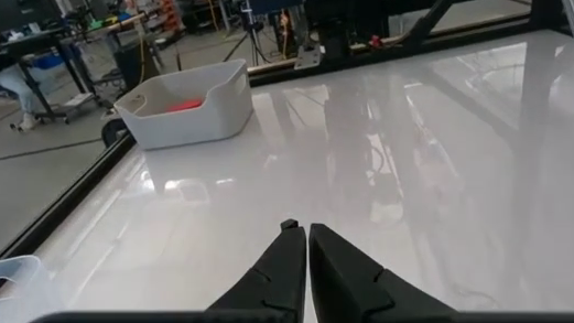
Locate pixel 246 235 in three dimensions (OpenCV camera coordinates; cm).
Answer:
(-3.8, 6.9, 33.1)

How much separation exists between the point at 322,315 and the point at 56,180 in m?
3.36

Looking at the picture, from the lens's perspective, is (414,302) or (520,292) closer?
(414,302)

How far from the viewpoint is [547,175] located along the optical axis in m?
0.31

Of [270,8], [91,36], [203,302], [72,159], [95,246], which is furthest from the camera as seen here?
[91,36]

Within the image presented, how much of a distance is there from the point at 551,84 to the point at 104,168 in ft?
2.05

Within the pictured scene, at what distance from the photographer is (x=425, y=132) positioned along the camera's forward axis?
420 mm

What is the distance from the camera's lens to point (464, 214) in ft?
0.95

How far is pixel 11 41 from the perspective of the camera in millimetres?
3803

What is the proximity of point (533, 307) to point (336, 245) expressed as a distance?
0.19 metres

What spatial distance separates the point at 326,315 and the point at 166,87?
2.109 ft

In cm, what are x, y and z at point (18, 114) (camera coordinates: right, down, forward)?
(-388.4, -68.3, 500.1)

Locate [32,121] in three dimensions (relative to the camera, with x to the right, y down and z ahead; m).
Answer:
(-3.270, -0.509, 4.455)

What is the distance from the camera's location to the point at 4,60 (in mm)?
3954

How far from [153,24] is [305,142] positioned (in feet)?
18.40

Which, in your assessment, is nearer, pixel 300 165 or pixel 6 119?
pixel 300 165

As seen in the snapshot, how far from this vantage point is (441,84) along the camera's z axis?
1.739 ft

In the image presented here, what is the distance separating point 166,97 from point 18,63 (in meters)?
4.52

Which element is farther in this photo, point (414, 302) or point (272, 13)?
point (272, 13)

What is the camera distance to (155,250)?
34.1 centimetres

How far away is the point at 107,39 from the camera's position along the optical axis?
4850 millimetres

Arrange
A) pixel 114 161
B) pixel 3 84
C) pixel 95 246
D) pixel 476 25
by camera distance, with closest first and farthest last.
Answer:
1. pixel 95 246
2. pixel 114 161
3. pixel 476 25
4. pixel 3 84

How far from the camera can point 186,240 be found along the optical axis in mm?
344
